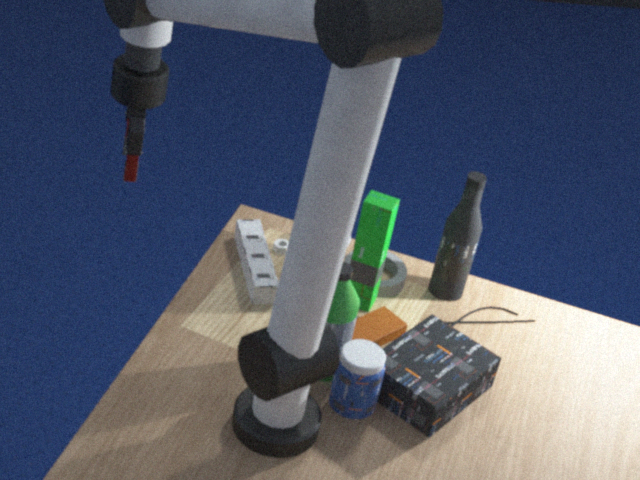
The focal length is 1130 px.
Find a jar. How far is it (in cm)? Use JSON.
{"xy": [357, 379], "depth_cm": 158.1}
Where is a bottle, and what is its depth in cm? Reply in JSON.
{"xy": [458, 243], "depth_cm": 183.2}
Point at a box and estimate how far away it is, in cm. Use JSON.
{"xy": [379, 326], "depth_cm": 178.0}
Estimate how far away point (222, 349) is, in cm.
171.2
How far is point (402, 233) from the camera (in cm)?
350.3
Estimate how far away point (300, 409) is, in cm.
154.4
